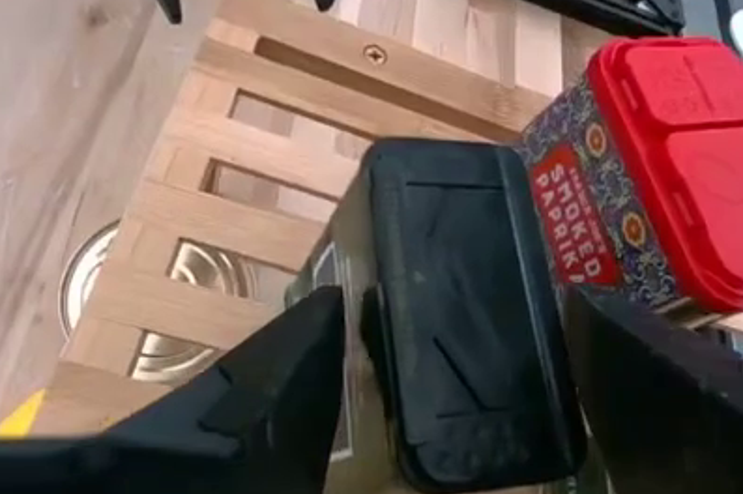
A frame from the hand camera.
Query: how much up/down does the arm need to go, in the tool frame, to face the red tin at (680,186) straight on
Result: up by 0.018 m
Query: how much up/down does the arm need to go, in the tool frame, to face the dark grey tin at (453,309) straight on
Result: up by 0.007 m
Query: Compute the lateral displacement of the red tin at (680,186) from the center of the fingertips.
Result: right by 0.048 m
